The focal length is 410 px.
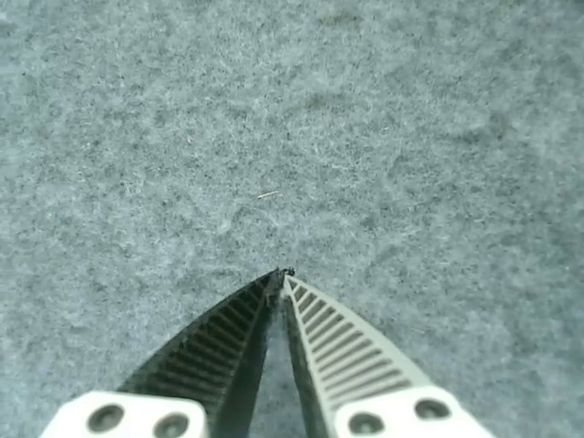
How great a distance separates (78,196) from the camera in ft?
0.509

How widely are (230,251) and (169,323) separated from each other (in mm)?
33

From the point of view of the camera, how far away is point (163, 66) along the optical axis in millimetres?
155

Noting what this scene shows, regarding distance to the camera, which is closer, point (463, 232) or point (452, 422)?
point (452, 422)

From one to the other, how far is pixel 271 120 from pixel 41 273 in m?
0.102

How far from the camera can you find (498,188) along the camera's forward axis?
0.130m

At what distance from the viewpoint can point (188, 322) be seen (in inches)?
5.63

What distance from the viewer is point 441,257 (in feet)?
0.430

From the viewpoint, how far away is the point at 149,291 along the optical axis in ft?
0.479

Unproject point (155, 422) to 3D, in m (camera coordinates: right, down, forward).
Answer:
(-0.023, 0.035, 0.071)

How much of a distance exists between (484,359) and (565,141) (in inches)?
2.83

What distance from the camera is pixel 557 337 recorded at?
0.123m

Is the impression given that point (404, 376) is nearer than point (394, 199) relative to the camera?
Yes

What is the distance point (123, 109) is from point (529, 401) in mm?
168

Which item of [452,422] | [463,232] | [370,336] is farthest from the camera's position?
[463,232]

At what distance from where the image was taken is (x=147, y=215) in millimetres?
149

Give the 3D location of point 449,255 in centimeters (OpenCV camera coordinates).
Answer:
(5.0, 1.1, 13.1)

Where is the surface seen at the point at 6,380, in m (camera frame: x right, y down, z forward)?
(-0.105, 0.060, 0.151)

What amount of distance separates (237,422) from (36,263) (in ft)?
0.355

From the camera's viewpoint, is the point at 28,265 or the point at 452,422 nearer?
the point at 452,422

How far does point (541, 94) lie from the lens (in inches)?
5.17

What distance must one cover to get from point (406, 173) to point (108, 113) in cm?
11.2

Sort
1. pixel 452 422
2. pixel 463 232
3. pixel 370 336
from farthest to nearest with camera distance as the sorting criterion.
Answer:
pixel 463 232 → pixel 370 336 → pixel 452 422
